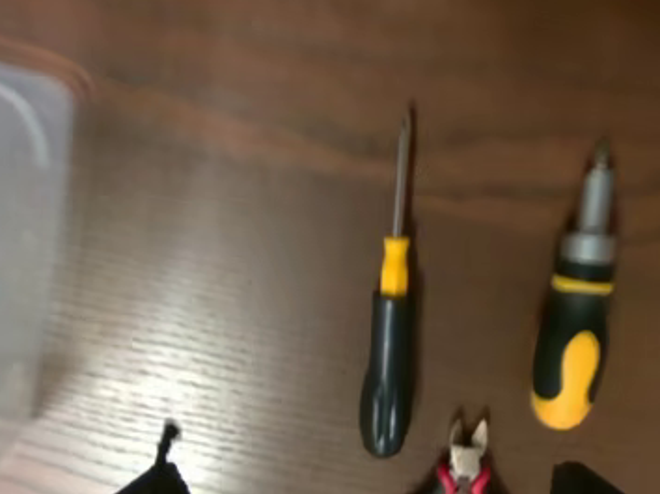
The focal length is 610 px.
Question: How far from the camera would you say the stubby yellow-and-black screwdriver at (575, 321) is? Round it. Write NOT_FOUND for anything that's not in the picture.
Answer: 0.25 m

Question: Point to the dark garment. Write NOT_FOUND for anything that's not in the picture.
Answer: NOT_FOUND

Question: Locate the slim black-and-yellow screwdriver and estimate the distance from the camera (m). Write NOT_FOUND for anything that's not in the picture.
Answer: (388, 332), 0.26 m

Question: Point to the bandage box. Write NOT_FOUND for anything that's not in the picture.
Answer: NOT_FOUND

